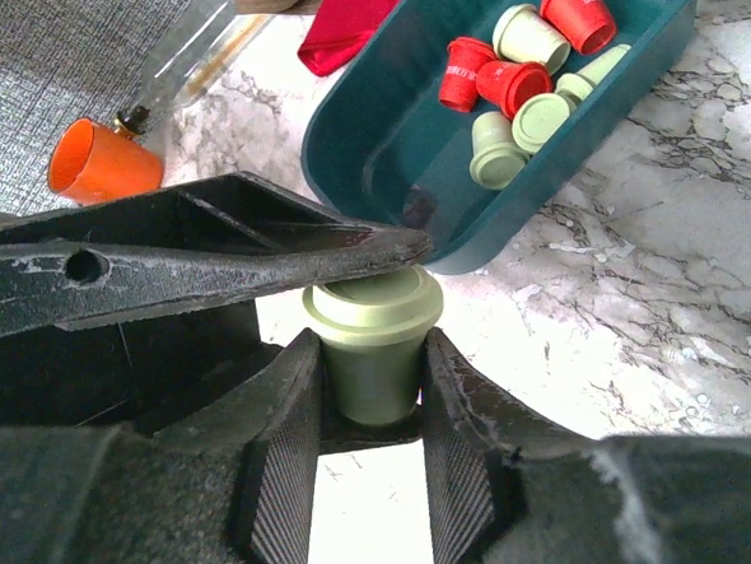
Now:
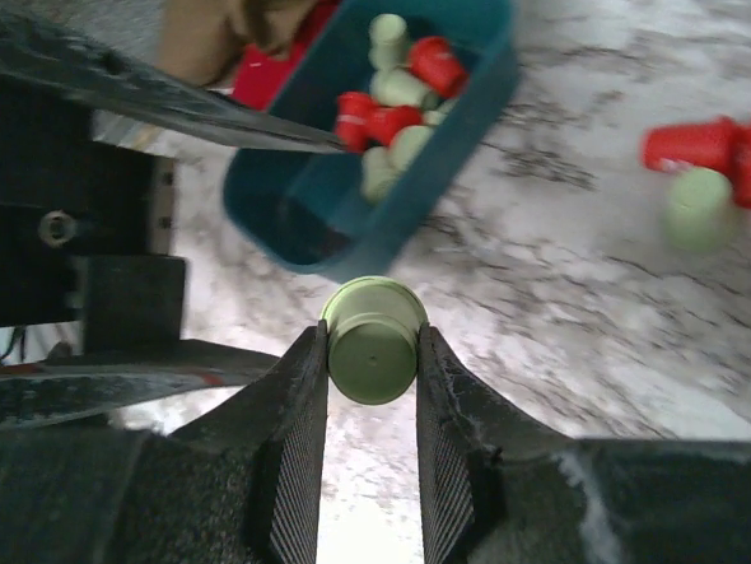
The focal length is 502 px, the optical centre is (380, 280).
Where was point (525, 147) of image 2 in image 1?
[684, 129]
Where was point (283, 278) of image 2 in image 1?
hidden
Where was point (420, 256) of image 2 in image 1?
[531, 251]
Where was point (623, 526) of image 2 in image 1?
on the gripper
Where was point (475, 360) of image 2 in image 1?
[589, 389]
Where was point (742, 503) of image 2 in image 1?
on the gripper
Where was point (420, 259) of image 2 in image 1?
[531, 255]
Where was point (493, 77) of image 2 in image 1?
[664, 38]
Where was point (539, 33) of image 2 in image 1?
out of view
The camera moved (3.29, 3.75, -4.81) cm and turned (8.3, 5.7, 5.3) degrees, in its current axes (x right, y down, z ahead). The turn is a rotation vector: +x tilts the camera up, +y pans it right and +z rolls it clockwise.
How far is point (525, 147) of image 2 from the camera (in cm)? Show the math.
Same point in image 1: (684, 129)
Lens distortion: small
With the camera's turn undone = (684, 129) rotated by (-8.3, -5.7, -5.3) degrees = (600, 188)
Parallax in x = 600 - 525 = 75 px
Pixels from centre = 600 - 380 = 220 px
Depth = (focal length · move right - pixels from centre · move ahead) / parallax = (502 · 3.29 - 220 · (-4.81)) / 75 = (1651.58 - (-1058.2)) / 75 = 2709.78 / 75 = 36.1 cm
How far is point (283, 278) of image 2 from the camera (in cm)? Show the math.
Same point in image 1: hidden, so can't triangulate
Depth by eye ≈ 42.6 cm
